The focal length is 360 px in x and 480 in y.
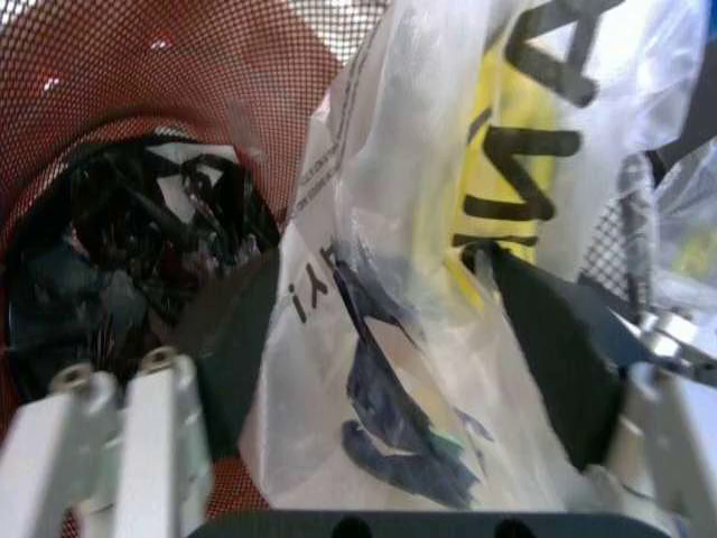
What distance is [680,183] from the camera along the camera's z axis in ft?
1.901

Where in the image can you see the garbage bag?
(425, 280)
